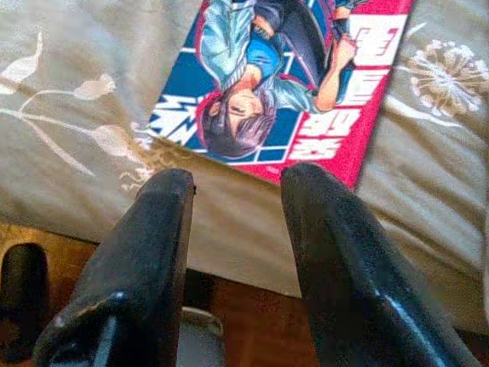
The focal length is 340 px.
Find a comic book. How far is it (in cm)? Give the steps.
Position in the image: (276, 83)
Opposite edges: (194, 22), (385, 82)
Size in the image = √((385 − 194)² + (82 − 22)²) = 200 px
Physical size ≈ 14.4 cm
Distance = focal length × physical size / size in the image = 340 × 14.4 / 200 = 24.5 cm
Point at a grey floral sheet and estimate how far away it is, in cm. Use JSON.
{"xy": [68, 43], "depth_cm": 25.0}
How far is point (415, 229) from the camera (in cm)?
23.2
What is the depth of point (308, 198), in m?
0.081
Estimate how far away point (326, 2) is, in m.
0.254
